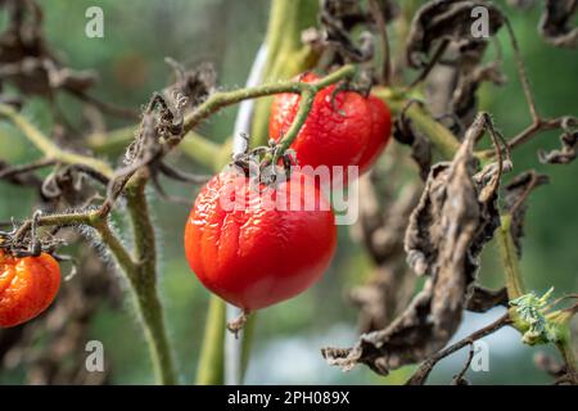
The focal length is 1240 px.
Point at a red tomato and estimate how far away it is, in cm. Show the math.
Location: (260, 239)
Opposite edges: (185, 243), (335, 235)
Apparent span = √((335 - 185)² + (243 - 235)²) = 150 px
Actual span ≈ 5.5 cm
Depth = focal length × actual span / apparent span = 1240 × 5.5 / 150 = 45.5 cm
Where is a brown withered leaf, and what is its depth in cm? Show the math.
Location: (442, 262)
Opposite edges: (385, 373), (483, 116)
Apparent span = √((483 - 385)² + (373 - 116)²) = 275 px
Actual span ≈ 9.2 cm
Depth = focal length × actual span / apparent span = 1240 × 9.2 / 275 = 41.5 cm
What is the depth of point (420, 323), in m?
0.42
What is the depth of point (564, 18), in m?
0.56
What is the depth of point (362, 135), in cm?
50.2
